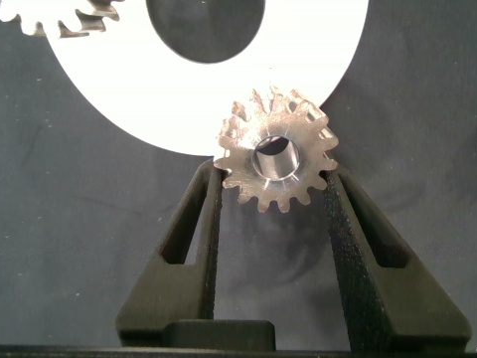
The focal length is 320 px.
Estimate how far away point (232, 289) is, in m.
0.213
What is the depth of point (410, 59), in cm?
15.8
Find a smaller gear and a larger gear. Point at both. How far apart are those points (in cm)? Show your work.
Smaller gear: pixel (51, 18), depth ~ 11.0 cm
Larger gear: pixel (265, 160), depth ~ 12.2 cm
Difference in the image plane ~ 8.9 cm
Depth difference = 12.2 - 11.0 = 1.2 cm
Total distance = sqrt(difference in the image plane**2 + depth difference**2) = sqrt(8.9**2 + 1.2**2) = 9.0 cm
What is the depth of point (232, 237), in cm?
19.6
